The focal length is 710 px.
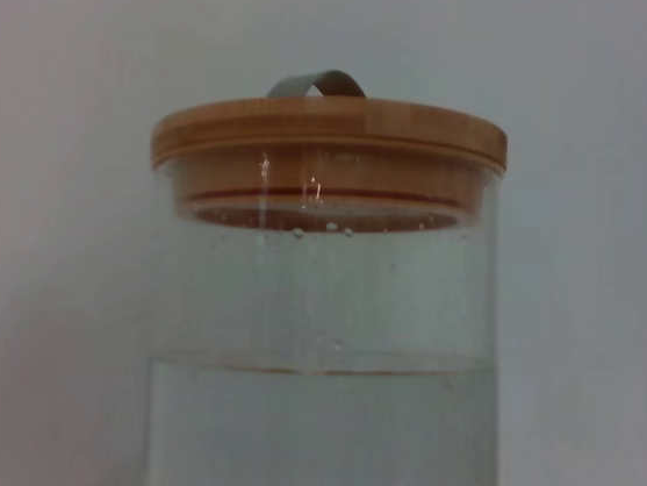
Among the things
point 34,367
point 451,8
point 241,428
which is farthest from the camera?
point 451,8

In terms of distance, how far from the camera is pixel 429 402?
0.889 ft

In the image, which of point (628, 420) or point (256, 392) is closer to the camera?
point (256, 392)

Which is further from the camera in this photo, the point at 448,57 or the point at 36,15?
the point at 448,57

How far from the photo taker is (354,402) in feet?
0.859

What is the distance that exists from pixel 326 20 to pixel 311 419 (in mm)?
285

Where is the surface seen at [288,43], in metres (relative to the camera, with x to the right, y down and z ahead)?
(-0.022, -0.125, 0.445)

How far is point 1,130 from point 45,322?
0.102 metres

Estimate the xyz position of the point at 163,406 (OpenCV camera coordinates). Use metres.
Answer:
(-0.061, 0.062, 0.269)

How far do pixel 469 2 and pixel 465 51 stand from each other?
3.4 cm

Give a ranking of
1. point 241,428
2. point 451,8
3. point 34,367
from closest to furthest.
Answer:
point 241,428, point 34,367, point 451,8

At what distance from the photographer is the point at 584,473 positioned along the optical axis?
632 mm

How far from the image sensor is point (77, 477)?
0.377 metres

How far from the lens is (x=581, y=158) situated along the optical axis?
1.918ft

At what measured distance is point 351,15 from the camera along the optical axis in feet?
1.518

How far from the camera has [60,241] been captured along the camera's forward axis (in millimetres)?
378

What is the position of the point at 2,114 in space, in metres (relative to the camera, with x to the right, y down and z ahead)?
(-0.166, -0.066, 0.367)

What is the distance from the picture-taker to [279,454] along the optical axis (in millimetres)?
258

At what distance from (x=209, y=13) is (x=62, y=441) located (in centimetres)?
25.6

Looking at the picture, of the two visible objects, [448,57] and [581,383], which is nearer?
[448,57]

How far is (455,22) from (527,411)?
313mm

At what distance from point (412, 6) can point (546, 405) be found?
0.339 meters

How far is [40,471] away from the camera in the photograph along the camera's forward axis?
365 mm
